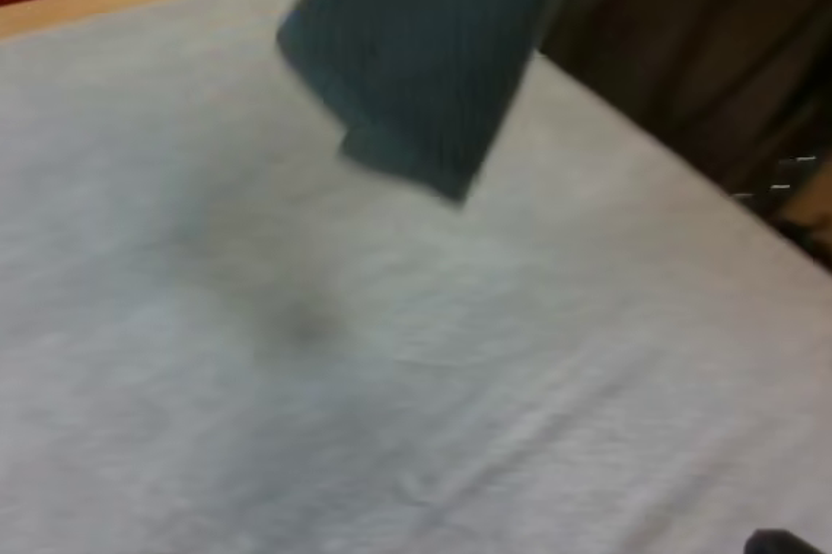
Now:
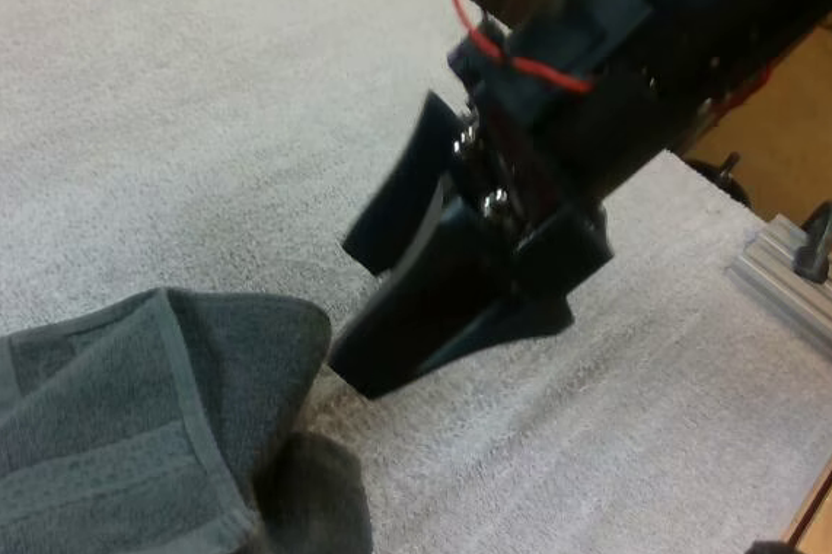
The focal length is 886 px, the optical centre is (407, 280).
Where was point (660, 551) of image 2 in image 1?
out of view
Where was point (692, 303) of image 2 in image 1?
[815, 416]
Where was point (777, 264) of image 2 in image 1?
out of view
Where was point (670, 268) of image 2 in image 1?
[790, 378]
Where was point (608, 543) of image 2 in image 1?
out of view
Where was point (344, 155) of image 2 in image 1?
[453, 261]
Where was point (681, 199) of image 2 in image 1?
[796, 300]
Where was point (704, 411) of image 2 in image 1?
out of view
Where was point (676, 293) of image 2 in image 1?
[798, 405]
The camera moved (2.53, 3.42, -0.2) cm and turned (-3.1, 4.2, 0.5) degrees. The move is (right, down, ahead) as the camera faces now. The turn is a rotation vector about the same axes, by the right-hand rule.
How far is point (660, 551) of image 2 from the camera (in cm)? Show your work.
Match in image 1: out of view, so can't triangulate
Estimated depth ≈ 42.7 cm
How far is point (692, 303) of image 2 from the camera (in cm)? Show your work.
Match in image 1: (815, 416)
Lens distortion: small
Corrected for the turn = (815, 416) rotated by (3.1, -4.2, -0.5) degrees = (737, 361)
Shift in y = 361 - 303 = 58 px
Pixels from centre = 361 - 280 = 81 px
Depth = (focal length * move down - pixels from centre * move ahead) / shift = (886 * 3.42 - 81 * (-0.2)) / 58 = (3030.12 - (-16.2)) / 58 = 3046.32 / 58 = 52.5 cm
